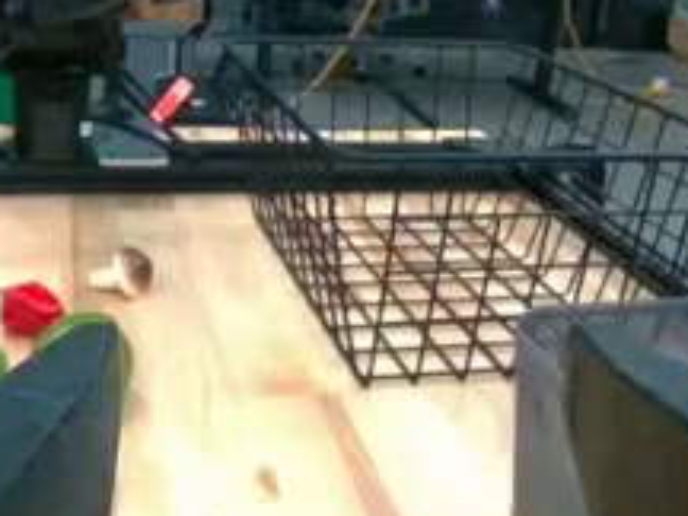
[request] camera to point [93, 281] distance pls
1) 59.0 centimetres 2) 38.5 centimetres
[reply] 1) 59.0 centimetres
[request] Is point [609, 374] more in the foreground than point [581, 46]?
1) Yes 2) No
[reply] 1) Yes
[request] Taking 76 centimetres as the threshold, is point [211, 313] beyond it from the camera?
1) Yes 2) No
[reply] 2) No
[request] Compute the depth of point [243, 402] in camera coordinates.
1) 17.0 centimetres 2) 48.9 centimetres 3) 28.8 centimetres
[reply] 2) 48.9 centimetres
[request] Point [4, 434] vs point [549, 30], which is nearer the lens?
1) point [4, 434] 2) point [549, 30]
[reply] 1) point [4, 434]
